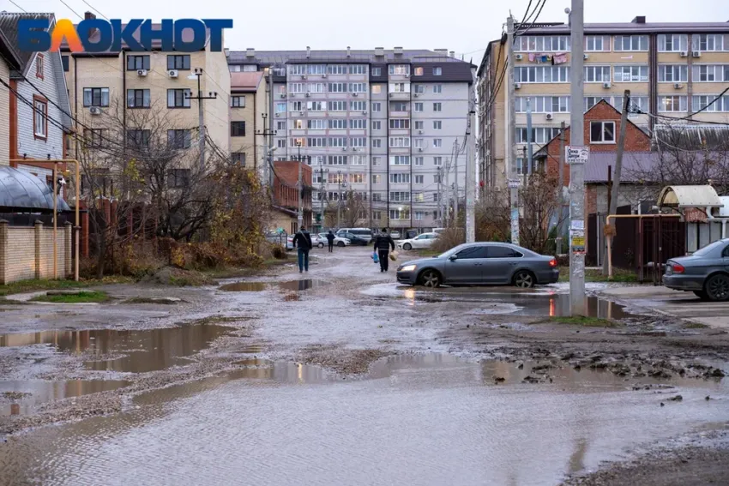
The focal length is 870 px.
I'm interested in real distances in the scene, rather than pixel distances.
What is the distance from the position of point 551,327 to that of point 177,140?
94.9 feet

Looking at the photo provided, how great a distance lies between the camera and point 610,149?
57469mm

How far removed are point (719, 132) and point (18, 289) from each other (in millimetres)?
47501

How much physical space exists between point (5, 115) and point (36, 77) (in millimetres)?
5232

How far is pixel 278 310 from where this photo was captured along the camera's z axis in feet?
61.5

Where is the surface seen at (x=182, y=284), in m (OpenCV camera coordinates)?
(-5.55, 1.25, 26.41)

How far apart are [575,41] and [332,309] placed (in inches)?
296

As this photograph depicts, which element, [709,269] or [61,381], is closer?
[61,381]

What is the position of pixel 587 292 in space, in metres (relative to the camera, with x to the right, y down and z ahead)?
(6.16, 1.37, 23.94)

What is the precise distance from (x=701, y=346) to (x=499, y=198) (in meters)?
30.2

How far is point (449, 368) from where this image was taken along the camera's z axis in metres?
11.1

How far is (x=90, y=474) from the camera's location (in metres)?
6.32

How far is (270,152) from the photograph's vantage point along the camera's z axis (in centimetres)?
6244

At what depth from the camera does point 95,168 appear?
1241 inches

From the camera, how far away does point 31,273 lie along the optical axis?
24.9 m

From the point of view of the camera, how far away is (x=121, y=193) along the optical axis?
3128 centimetres

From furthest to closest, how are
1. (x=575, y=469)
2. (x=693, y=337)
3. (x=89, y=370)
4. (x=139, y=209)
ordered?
1. (x=139, y=209)
2. (x=693, y=337)
3. (x=89, y=370)
4. (x=575, y=469)

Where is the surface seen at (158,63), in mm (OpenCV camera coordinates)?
(-15866, -13788, 66750)

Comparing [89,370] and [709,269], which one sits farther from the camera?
[709,269]

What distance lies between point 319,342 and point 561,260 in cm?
2368

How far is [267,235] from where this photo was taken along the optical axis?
4688 centimetres

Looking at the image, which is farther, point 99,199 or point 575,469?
point 99,199

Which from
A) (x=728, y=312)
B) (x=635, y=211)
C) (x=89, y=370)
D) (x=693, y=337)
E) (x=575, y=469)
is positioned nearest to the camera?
(x=575, y=469)
